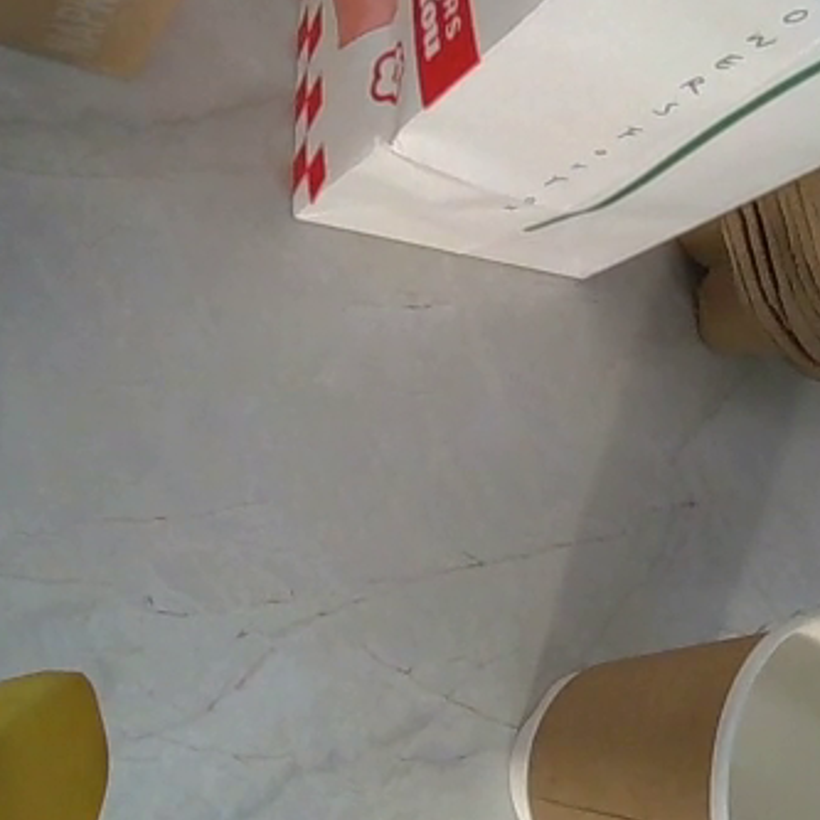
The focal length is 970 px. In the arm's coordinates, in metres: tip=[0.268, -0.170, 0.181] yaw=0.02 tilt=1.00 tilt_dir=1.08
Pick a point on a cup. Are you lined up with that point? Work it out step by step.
Cup: at (700, 789)
Going straight down, the gripper lands at: (50, 726)
Error right in the image ≈ 0.113 m
Error up in the image ≈ -0.014 m
Image right, in the arm's axes = (cos(yaw), sin(yaw)) = (cos(0.02), sin(0.02)) = (1.000, 0.020)
Image up, in the arm's axes = (-sin(yaw), cos(yaw)) = (-0.020, 1.000)
Move = error right · image right + error up · image up = 0.113 · (1.000, 0.020) + (-0.014) · (-0.020, 1.000) = (0.113, -0.012) m
New position = tip + move = (0.268, -0.170) + (0.113, -0.012) = (0.381, -0.182) m
Distance to move = √(0.113² + (-0.012)²) = 0.114 m
Lined up (within 0.02 m)? 0.114 ≥ 0.02, so no
